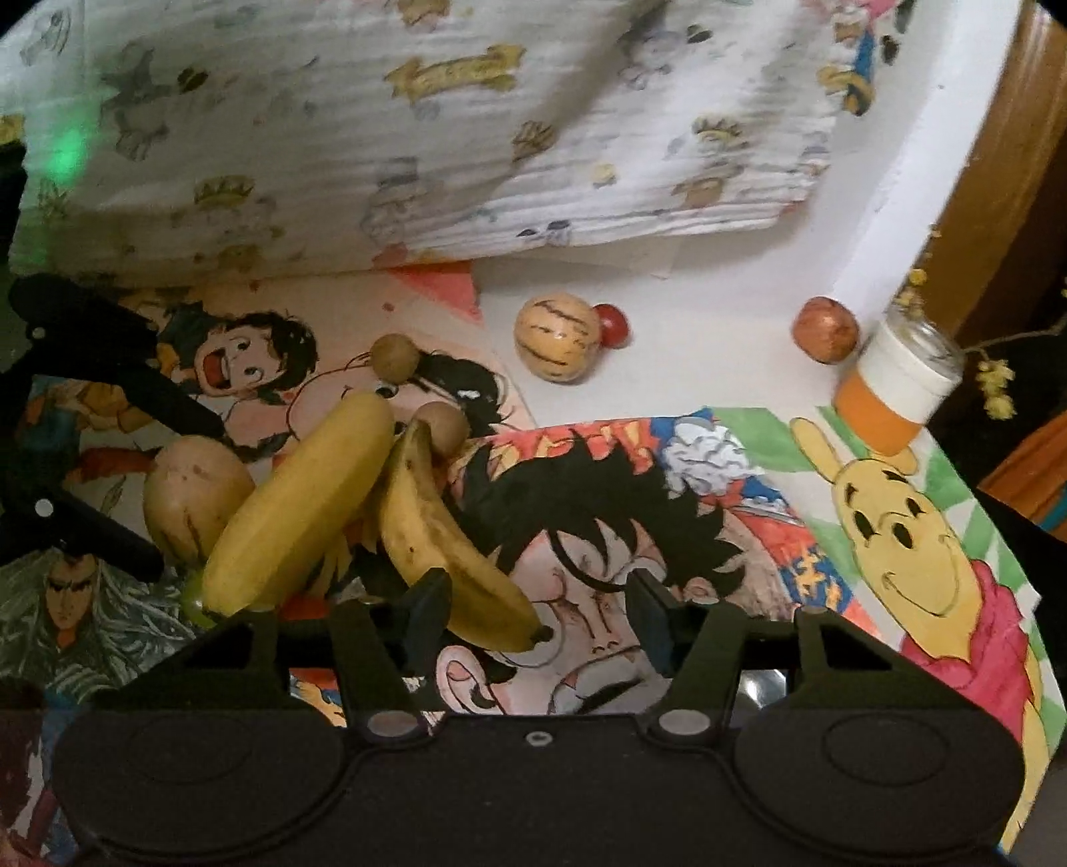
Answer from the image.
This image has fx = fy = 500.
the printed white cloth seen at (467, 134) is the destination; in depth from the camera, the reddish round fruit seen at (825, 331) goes closer
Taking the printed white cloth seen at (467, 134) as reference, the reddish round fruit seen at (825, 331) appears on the right side in the photo.
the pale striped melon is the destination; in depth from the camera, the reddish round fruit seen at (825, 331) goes closer
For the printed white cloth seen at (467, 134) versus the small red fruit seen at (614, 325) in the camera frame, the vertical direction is up.
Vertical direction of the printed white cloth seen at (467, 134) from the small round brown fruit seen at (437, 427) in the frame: up
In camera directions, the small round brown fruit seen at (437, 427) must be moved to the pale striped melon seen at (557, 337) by 59mm right, 53mm up and 40mm forward.
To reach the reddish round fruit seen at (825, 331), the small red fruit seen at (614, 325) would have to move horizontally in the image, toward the right.
